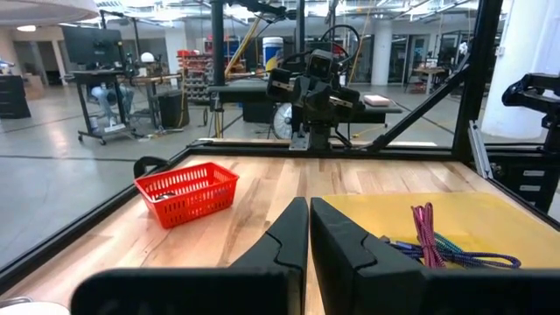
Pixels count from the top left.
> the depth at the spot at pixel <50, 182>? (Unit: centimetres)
Approximately 220.8 cm.
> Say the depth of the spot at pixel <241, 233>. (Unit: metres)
Approximately 0.376 m.
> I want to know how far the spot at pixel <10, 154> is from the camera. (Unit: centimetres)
Approximately 275.6 cm.
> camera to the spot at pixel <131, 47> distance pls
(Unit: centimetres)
Approximately 359.1 cm.
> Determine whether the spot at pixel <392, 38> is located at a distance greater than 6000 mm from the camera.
No.
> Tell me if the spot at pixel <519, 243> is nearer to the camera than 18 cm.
No.
